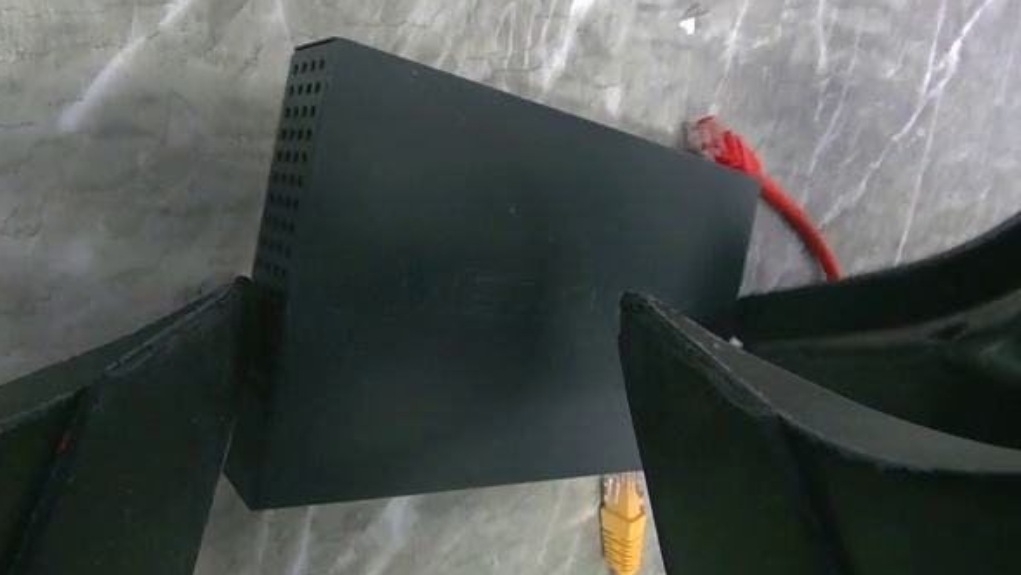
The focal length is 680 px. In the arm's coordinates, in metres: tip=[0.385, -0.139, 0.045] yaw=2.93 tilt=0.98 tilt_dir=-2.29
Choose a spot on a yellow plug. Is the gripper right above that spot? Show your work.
Yellow plug: pixel (622, 511)
Going straight down, the gripper lands at: (418, 297)
Error right in the image ~ 0.096 m
Error up in the image ~ -0.087 m
Image right, in the arm's axes = (cos(yaw), sin(yaw)) = (cos(2.93), sin(2.93)) = (-0.978, 0.210)
Image up, in the arm's axes = (-sin(yaw), cos(yaw)) = (-0.210, -0.978)
Move = error right * image right + error up * image up = 0.096 * (-0.978, 0.210) + (-0.087) * (-0.210, -0.978) = (-0.076, 0.105) m
Goal = tip + move = (0.385, -0.139) + (-0.076, 0.105) = (0.309, -0.034) m
Distance to move = sqrt((-0.076)**2 + 0.105**2) = 0.130 m
Lined up (within 0.02 m)? 0.130 >= 0.02, so no
